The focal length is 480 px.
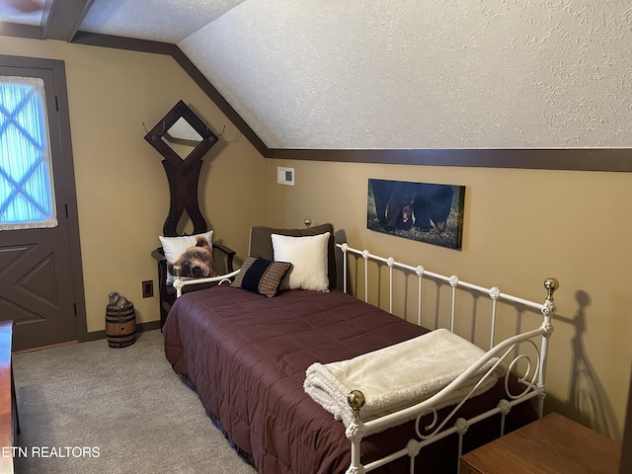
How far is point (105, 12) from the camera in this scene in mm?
2842

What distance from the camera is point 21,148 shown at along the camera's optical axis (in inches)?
127

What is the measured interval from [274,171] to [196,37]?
1244 millimetres

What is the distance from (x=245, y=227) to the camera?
4.12 metres

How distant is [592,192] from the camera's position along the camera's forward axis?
183cm

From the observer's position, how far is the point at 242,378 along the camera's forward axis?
2.11 m

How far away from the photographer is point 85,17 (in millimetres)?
2836

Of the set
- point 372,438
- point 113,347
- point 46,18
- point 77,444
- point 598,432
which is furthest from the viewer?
point 113,347

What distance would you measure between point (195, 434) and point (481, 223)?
1771mm

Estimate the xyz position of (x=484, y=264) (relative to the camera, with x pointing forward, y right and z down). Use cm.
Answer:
(230, 81, 13)

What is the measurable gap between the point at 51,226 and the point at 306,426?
2.59 meters

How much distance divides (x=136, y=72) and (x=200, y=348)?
2.14 metres

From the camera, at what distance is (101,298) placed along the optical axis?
360cm

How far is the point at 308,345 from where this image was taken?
86.3 inches

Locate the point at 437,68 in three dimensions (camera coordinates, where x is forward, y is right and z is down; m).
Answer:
(2.01, 0.51, -0.71)

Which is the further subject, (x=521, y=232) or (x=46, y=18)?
(x=46, y=18)

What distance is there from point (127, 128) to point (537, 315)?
2983 millimetres

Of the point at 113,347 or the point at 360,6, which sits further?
the point at 113,347

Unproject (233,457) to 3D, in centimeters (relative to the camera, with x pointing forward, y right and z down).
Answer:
(224, -39, 104)

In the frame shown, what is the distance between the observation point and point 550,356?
205 centimetres

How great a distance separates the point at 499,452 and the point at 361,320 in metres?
1.04

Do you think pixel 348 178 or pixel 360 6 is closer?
pixel 360 6

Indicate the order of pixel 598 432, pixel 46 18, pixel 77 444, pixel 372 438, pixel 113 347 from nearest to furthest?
pixel 372 438 < pixel 598 432 < pixel 77 444 < pixel 46 18 < pixel 113 347
